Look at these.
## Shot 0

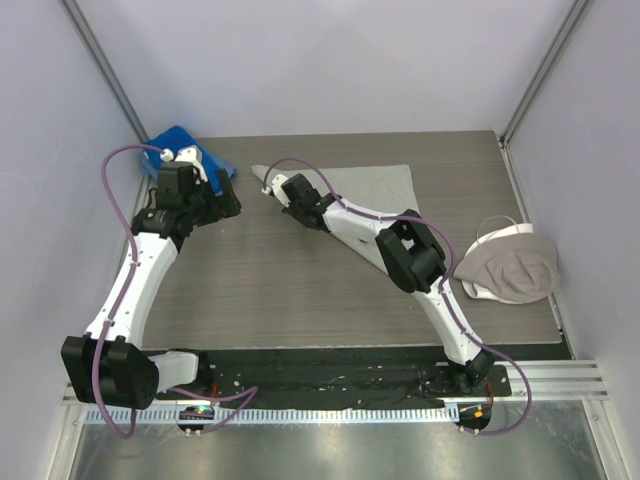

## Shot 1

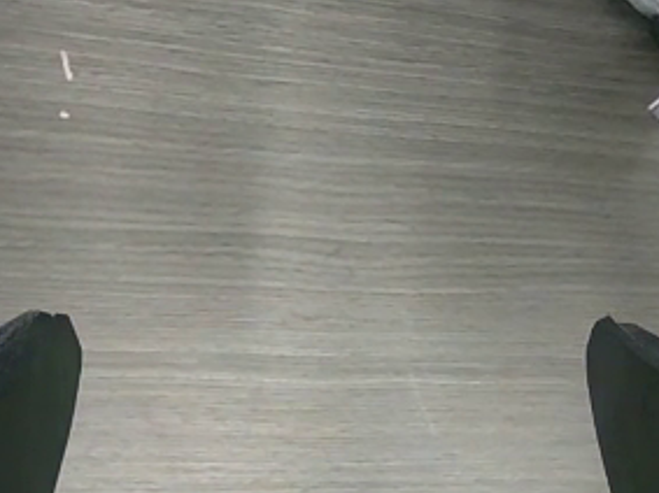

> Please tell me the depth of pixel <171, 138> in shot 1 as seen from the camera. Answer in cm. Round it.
34
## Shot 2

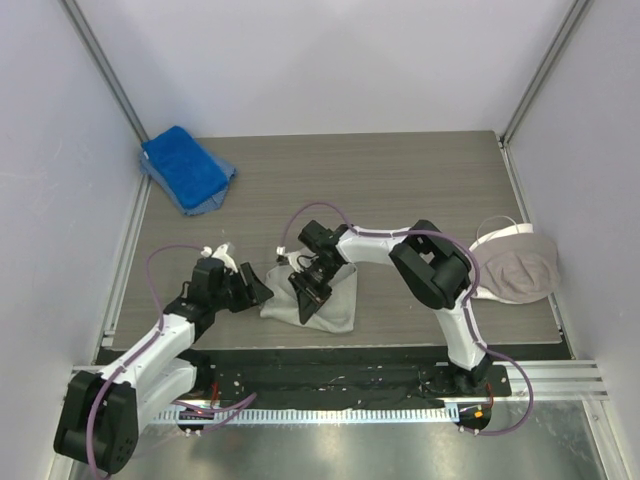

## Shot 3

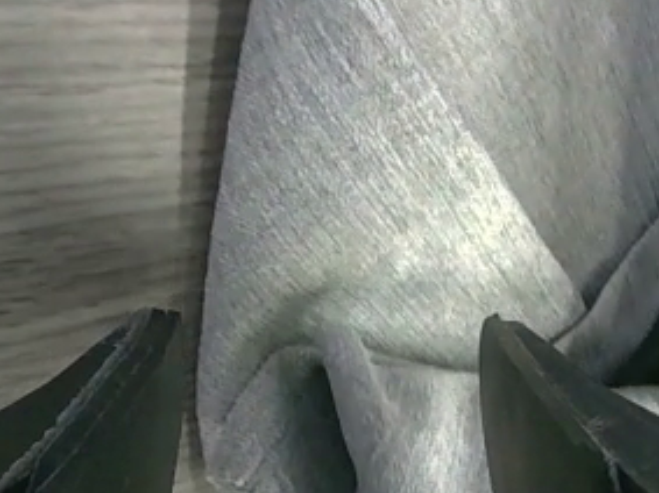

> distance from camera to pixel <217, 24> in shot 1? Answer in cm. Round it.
34
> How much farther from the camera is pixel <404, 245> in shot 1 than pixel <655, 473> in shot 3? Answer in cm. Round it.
28
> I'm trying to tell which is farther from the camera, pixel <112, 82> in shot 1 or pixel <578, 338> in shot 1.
pixel <578, 338> in shot 1
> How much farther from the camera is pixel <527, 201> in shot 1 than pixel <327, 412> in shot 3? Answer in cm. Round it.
20
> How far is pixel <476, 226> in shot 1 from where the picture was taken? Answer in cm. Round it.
37
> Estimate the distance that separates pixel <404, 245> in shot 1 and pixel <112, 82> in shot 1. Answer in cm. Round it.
13
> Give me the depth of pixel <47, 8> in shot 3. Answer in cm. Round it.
14
